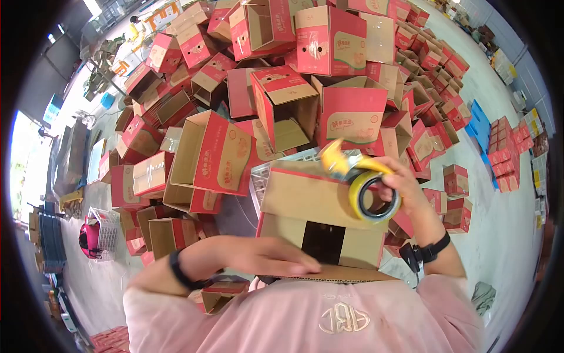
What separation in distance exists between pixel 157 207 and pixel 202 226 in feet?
1.052

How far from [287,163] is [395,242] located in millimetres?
1013

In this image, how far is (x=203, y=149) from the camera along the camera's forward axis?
52.9cm

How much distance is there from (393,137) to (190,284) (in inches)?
35.83

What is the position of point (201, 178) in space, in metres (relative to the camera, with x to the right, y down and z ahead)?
(-0.269, -0.005, 0.529)

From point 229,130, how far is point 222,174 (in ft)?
0.532

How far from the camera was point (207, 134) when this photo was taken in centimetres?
53.5

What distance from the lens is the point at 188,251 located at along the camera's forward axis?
21.8cm

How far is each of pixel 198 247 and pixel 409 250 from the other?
1.268 ft

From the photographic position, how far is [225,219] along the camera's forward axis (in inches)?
49.46

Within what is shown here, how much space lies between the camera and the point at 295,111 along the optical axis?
0.871 meters

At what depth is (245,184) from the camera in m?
0.746

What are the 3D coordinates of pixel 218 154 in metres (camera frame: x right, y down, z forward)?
(-0.233, -0.088, 0.588)

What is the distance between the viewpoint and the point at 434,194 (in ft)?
3.347

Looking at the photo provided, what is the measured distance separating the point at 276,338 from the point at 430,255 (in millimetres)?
303

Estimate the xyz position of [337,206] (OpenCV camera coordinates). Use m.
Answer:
(0.097, 0.052, 0.333)

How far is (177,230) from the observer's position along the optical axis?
2.471ft

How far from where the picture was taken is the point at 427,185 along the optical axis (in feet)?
4.326
